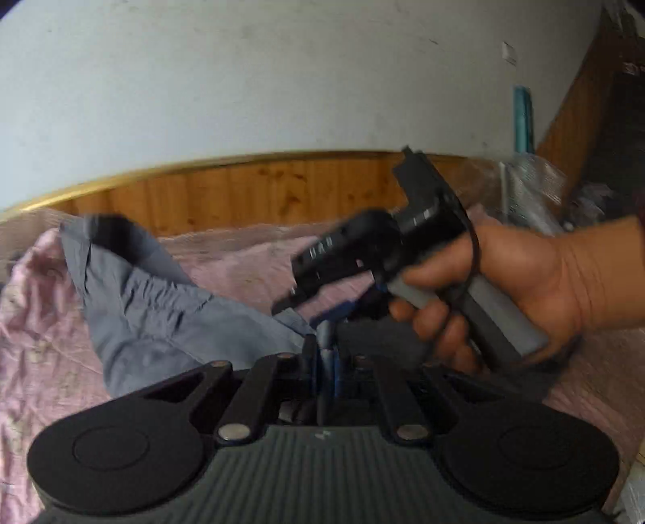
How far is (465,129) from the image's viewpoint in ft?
2.69

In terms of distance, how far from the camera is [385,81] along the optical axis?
0.65 metres

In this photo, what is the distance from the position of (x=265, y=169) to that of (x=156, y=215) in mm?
257

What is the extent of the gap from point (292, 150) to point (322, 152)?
0.08 m

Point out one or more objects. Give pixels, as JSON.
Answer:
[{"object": "pink floral bedsheet", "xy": [36, 322]}]

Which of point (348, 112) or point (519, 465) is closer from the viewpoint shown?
point (519, 465)

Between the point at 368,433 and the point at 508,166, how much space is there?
1016 millimetres

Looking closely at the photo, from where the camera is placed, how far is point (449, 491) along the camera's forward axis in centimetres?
4.2

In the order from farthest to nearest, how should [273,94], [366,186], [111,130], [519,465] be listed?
[366,186] → [273,94] → [111,130] → [519,465]

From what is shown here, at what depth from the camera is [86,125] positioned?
41.4cm

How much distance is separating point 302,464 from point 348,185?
746 mm

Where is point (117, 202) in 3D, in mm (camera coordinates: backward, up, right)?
(-510, 156, -432)

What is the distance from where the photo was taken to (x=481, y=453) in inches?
1.94

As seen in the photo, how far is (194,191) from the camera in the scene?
1.919 ft

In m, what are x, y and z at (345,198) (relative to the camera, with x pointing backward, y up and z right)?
(-0.759, 0.200, 0.052)

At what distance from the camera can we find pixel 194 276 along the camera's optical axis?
1.897 feet

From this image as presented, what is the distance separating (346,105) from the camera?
64.6cm

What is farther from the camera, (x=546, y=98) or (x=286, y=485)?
(x=546, y=98)
